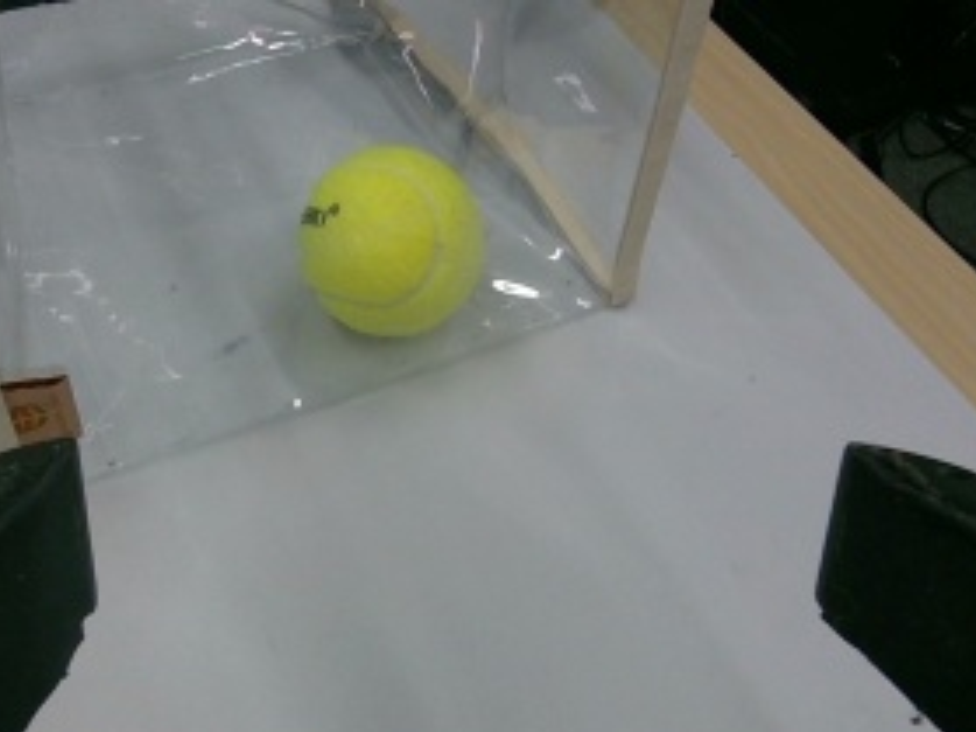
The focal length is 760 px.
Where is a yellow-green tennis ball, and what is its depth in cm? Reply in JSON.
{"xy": [393, 229], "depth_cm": 24.7}
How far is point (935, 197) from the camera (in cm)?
140.6
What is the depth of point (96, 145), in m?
0.335
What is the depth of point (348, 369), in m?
0.288
